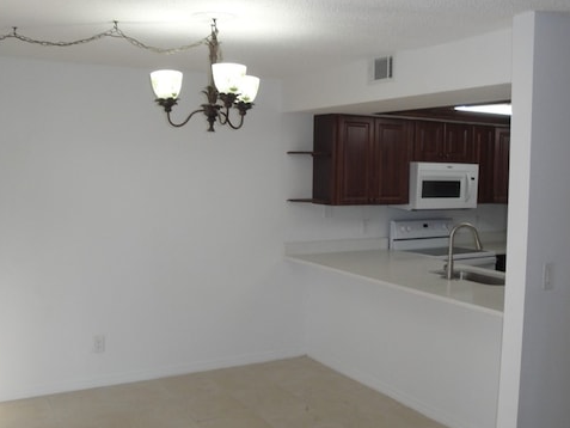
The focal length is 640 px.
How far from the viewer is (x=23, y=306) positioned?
4322mm

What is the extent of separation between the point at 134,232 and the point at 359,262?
166 cm

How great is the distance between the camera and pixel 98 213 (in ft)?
14.8

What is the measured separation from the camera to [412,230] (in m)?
5.73

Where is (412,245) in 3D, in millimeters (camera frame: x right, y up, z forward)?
(1142, -283, 5720)

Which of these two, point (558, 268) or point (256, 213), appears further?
point (256, 213)

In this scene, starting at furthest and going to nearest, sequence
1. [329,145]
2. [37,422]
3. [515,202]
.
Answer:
[329,145]
[37,422]
[515,202]

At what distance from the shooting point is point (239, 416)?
4.08 meters

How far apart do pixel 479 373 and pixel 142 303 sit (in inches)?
94.5

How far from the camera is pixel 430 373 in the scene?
4.17 meters

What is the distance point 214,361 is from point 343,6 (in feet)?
10.4

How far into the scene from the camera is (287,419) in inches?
159

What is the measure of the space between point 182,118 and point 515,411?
3.03 meters

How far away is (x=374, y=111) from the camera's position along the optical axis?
15.8 feet

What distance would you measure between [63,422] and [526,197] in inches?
117

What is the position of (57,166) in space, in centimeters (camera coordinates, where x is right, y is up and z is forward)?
(-152, 31, 436)

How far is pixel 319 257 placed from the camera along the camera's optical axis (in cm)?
511

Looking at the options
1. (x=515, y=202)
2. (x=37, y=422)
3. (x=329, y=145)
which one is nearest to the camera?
(x=515, y=202)

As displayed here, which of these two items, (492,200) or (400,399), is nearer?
(400,399)

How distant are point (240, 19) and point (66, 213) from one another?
82.6 inches

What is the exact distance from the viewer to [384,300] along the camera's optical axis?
181 inches

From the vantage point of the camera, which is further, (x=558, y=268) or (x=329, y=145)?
(x=329, y=145)

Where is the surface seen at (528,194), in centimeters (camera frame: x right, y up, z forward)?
(109, 9, 286)
